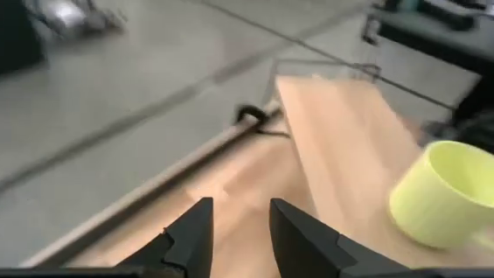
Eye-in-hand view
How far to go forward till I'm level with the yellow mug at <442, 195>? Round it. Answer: The yellow mug at <442, 195>: 6 in.
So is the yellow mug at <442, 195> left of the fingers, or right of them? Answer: I'd say right.
